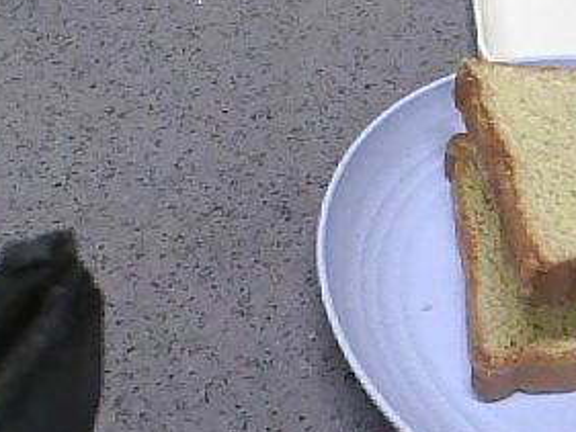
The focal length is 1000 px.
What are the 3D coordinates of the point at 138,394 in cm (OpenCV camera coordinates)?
(-5.0, 5.9, 35.6)

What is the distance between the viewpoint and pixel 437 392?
345 millimetres

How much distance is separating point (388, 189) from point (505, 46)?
0.430ft

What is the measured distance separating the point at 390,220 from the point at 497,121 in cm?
6.4

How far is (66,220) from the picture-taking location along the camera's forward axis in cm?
41.4

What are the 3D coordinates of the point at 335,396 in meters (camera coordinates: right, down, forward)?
(0.016, 0.061, 0.353)

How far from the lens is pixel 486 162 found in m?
0.351

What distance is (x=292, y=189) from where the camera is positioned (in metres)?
0.423

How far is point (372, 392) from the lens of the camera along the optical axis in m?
0.314

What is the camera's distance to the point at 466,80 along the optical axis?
37.8 cm

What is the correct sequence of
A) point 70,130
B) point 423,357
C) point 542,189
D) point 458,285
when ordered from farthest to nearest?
point 70,130 → point 458,285 → point 423,357 → point 542,189

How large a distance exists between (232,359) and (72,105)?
6.39 inches

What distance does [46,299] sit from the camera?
9.8cm

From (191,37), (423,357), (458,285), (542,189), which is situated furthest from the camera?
(191,37)

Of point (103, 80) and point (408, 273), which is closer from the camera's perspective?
point (408, 273)

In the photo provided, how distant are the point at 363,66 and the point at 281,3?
6.9cm

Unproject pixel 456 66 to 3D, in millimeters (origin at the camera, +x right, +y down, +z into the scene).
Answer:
(81, -72, 478)

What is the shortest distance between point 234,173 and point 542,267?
6.62 inches

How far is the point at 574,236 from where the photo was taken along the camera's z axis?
0.309m

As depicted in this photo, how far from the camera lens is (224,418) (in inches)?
13.72

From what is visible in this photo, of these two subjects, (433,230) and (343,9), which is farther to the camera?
(343,9)

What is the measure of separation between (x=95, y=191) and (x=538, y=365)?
19.5cm

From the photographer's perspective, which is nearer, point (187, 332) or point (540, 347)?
point (540, 347)
